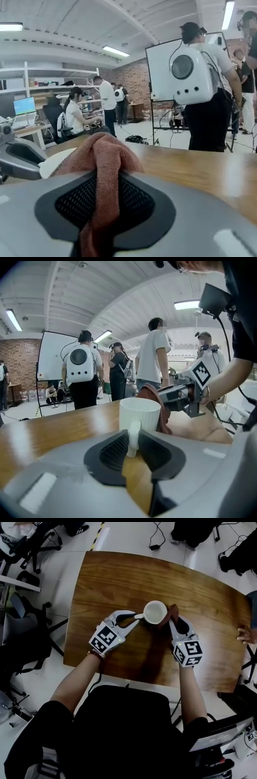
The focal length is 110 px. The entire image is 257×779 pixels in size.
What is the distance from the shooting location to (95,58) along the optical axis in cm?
305.4

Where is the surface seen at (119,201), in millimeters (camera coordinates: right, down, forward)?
(-7, 74, 99)

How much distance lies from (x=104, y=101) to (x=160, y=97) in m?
1.09

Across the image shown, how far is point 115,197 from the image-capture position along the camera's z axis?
94mm

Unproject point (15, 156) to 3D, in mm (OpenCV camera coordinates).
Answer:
(-191, 55, 122)

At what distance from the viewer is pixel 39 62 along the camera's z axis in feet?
6.74

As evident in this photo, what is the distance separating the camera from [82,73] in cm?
242.6

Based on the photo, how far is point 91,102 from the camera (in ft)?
8.23

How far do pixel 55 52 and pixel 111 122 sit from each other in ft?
8.17

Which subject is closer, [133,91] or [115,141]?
[115,141]

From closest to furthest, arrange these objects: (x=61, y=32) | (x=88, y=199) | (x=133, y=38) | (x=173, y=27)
(x=88, y=199) → (x=61, y=32) → (x=173, y=27) → (x=133, y=38)

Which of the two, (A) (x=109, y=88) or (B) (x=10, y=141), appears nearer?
(B) (x=10, y=141)

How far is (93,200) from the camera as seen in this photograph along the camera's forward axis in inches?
3.58

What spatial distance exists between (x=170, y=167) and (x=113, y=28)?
3.16 meters

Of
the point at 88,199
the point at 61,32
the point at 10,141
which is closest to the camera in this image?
the point at 88,199

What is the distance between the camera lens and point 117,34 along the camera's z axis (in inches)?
90.28

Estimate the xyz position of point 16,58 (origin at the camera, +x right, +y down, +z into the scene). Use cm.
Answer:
(-266.9, -169.7, 136.7)

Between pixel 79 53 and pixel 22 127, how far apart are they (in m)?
2.87

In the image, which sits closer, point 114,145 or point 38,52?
point 114,145

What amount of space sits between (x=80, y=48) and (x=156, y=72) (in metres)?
2.57

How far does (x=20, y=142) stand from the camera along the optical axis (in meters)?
0.15

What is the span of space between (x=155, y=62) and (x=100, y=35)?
2.05 metres

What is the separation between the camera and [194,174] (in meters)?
0.22
